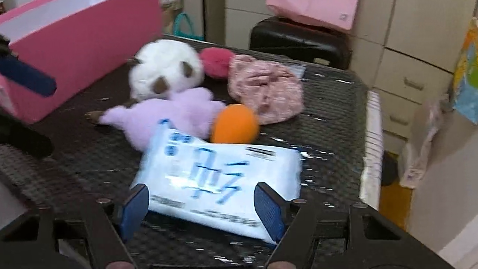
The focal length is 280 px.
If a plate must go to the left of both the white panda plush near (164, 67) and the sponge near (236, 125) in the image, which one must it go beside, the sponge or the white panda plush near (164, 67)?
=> the white panda plush
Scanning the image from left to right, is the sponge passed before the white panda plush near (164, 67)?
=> no
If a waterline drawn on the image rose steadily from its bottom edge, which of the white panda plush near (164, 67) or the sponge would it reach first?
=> the sponge
